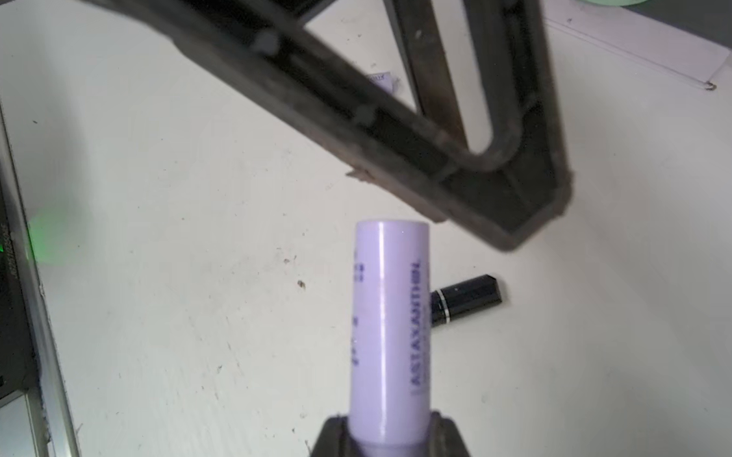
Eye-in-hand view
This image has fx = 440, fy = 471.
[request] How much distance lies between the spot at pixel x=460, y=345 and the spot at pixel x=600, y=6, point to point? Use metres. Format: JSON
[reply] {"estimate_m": 0.29}
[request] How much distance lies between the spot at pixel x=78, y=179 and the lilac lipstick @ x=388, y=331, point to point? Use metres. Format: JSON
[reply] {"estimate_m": 0.36}
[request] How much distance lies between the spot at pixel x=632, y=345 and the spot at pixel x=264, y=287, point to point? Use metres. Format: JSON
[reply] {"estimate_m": 0.24}
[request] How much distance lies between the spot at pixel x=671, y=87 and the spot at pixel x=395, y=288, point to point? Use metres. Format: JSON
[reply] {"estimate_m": 0.39}
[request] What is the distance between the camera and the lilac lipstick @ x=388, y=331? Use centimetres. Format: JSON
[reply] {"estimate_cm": 9}
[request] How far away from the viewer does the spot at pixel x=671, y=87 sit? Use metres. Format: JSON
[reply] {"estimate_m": 0.35}
